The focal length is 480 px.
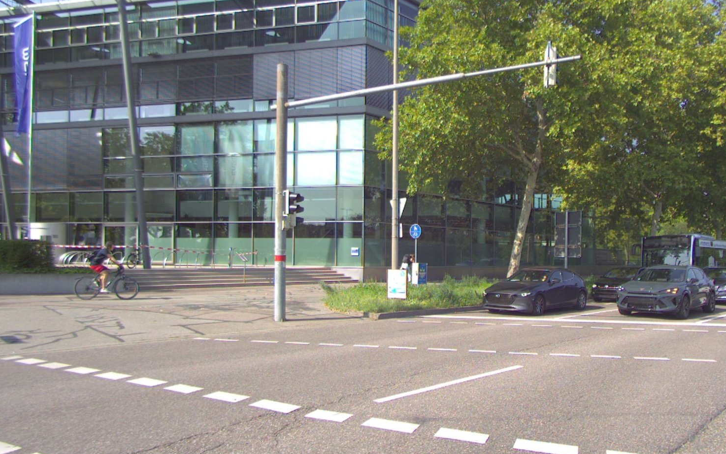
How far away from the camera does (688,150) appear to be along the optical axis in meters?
25.6

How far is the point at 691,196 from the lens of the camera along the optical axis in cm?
3686

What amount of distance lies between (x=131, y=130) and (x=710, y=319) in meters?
24.1

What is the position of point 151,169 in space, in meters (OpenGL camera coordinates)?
(-13.00, 3.38, -31.26)

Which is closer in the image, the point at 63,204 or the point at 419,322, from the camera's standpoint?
the point at 419,322

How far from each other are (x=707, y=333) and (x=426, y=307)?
23.8 ft

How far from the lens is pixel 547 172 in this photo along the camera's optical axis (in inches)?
992

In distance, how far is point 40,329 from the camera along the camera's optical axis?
32.7 feet

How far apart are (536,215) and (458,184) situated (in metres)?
29.1

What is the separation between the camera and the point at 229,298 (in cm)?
1588

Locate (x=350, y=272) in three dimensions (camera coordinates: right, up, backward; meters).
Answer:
(-0.69, -2.48, -27.52)

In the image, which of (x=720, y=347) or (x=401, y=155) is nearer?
(x=720, y=347)

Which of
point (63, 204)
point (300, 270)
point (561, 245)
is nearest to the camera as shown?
point (561, 245)

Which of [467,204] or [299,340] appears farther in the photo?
[467,204]

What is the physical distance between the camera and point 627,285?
13.6 meters

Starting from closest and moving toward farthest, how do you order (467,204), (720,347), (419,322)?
(720,347) < (419,322) < (467,204)

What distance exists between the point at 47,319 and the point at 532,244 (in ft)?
165

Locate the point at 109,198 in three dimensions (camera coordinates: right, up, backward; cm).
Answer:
(-1963, 206, -3946)

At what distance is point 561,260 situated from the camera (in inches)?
943

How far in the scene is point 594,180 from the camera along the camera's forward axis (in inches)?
1067

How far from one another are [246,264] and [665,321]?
62.4 feet

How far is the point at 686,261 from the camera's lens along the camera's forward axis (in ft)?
72.8

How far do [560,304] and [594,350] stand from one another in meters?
8.80
